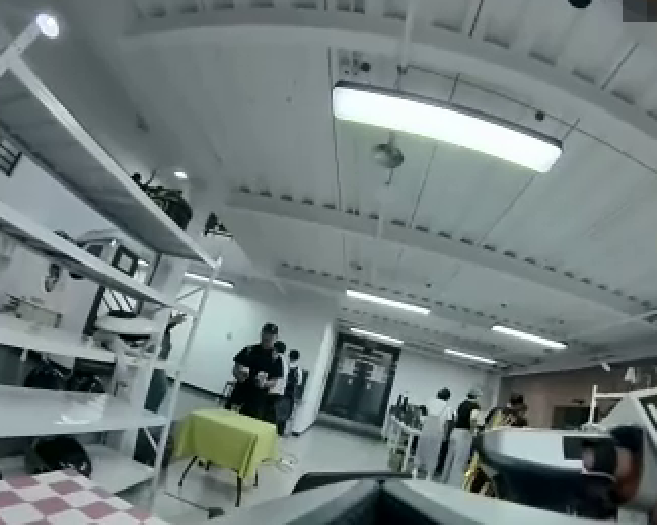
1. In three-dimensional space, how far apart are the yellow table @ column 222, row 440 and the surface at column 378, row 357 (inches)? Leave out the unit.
109.8
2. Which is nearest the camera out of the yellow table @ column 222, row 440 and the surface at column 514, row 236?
yellow table @ column 222, row 440
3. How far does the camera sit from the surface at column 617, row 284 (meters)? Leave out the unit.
2.534
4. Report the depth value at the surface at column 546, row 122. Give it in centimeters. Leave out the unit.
155.9
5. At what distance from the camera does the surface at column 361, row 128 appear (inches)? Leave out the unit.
86.7
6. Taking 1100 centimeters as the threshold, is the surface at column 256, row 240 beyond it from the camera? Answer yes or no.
No
